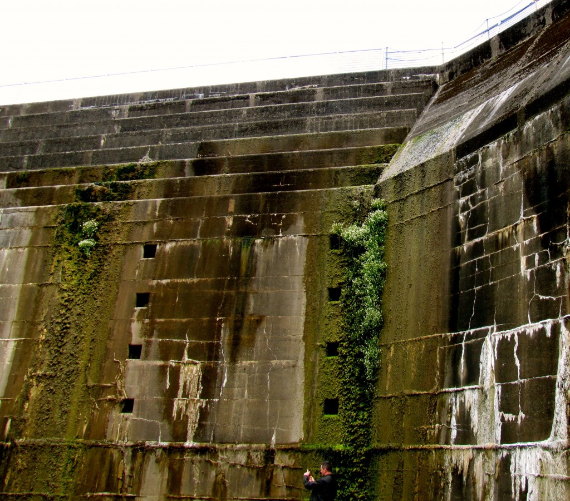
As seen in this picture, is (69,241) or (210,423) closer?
(210,423)

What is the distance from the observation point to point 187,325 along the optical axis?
35.9 feet

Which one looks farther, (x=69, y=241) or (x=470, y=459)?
(x=69, y=241)

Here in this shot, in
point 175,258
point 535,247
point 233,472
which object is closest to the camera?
point 535,247

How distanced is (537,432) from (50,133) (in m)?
14.1

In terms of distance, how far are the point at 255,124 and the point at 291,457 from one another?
25.4 feet

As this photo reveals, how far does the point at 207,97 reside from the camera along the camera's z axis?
15914mm

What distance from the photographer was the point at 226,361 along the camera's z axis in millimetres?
10453

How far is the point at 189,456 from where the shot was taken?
9914 mm

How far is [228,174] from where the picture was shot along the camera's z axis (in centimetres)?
1222

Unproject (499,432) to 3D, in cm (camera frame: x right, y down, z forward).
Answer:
(253, 216, 714)

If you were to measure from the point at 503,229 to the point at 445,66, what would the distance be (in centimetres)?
779

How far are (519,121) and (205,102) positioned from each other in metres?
8.82

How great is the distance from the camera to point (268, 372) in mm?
10195

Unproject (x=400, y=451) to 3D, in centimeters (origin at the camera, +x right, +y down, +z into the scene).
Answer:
(167, 290, 871)

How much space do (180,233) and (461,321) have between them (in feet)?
18.9

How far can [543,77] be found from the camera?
9.05m

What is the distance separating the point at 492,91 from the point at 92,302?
8557 mm

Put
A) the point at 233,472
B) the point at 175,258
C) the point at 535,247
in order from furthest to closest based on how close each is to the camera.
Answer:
the point at 175,258 > the point at 233,472 > the point at 535,247

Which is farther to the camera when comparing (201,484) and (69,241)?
(69,241)

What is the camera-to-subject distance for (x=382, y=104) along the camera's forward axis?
1388 cm

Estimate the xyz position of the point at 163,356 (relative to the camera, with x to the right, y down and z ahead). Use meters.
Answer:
(-2.16, 1.90, 10.79)

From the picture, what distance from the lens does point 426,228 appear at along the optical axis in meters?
9.69
